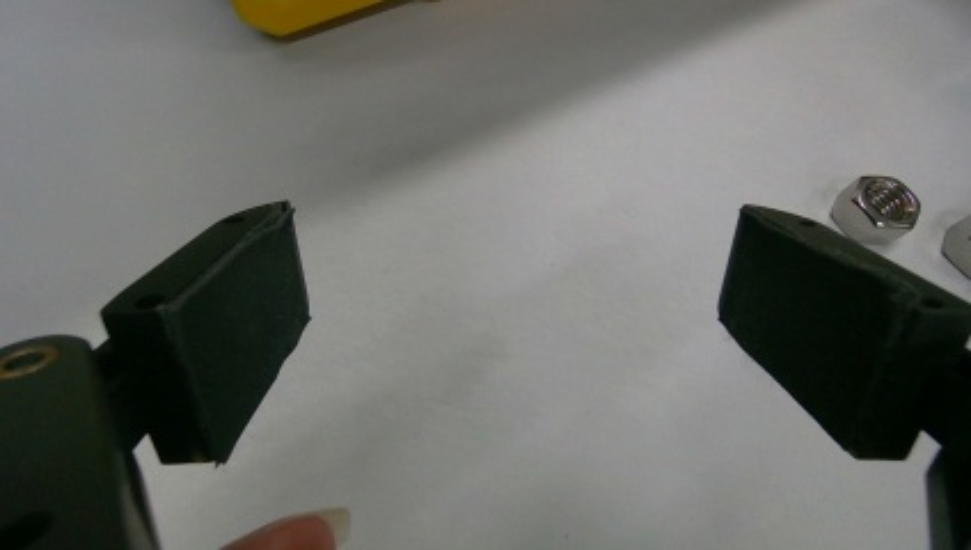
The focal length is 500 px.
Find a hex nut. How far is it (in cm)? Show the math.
Position in the image: (875, 211)
Edges: (850, 185), (900, 235)
Span in the image = sqrt((900 - 850)^2 + (235 - 185)^2) = 71 px
True span: about 2.3 cm
Depth = focal length * true span / span in the image = 500 * 2.3 / 71 = 16.2 cm
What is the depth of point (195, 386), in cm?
6.9
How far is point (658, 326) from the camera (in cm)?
15.8
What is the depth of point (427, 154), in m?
0.184
